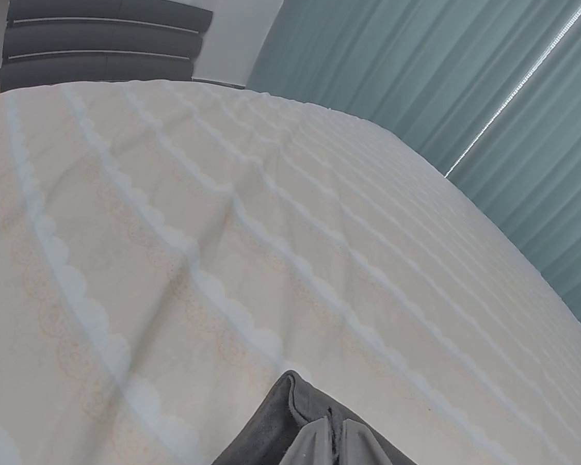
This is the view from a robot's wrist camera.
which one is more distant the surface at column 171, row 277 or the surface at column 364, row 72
The surface at column 364, row 72

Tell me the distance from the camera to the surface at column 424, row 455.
~13.2 centimeters

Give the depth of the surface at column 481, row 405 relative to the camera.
~18.4 centimeters

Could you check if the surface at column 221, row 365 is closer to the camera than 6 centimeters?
Nope

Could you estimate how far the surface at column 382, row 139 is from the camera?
~88.7 centimeters

